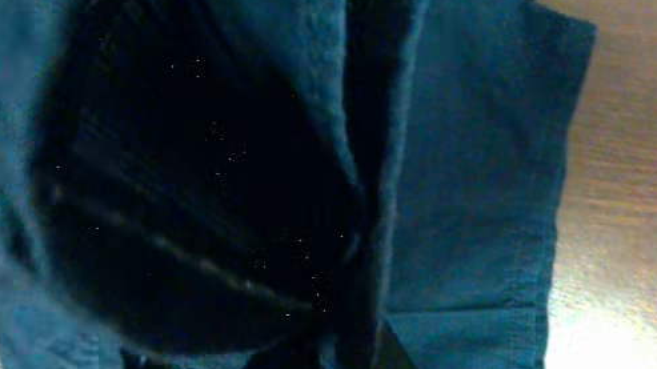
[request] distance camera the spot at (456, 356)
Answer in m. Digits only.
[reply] 0.239
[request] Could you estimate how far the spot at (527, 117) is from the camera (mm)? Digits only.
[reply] 232
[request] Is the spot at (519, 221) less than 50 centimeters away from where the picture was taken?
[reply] Yes.
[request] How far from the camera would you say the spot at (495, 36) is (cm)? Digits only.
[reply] 22.7
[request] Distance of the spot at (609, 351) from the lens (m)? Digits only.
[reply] 0.243
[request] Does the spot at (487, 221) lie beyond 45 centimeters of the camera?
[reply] No.
